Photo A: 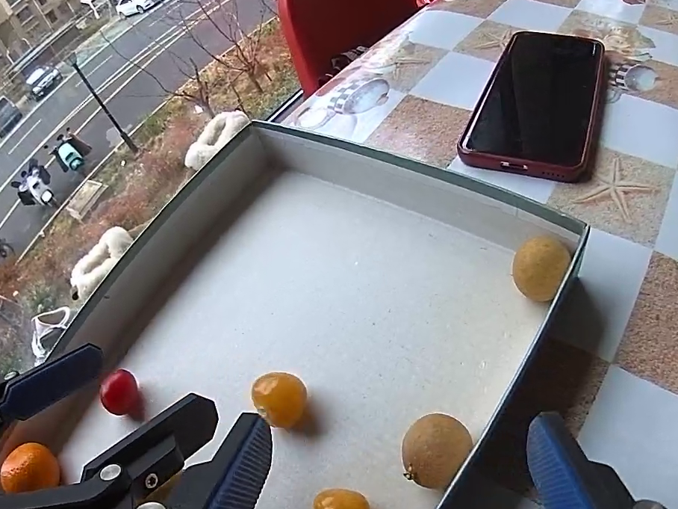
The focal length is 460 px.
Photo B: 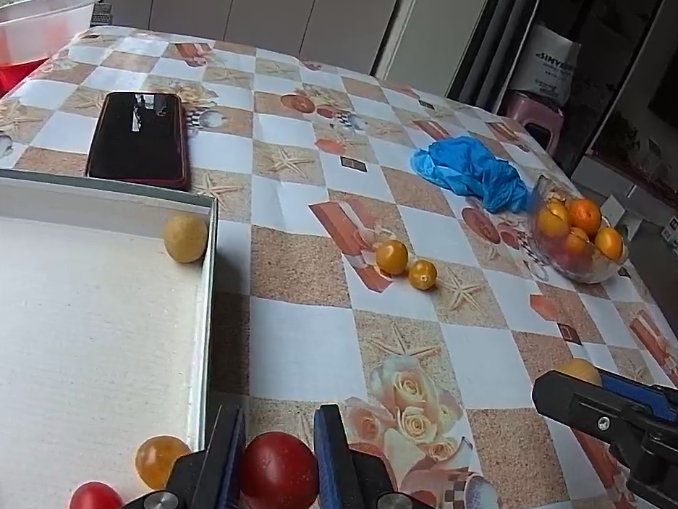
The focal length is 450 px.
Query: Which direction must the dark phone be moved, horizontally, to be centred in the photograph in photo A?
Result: left
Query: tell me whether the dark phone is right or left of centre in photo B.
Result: left
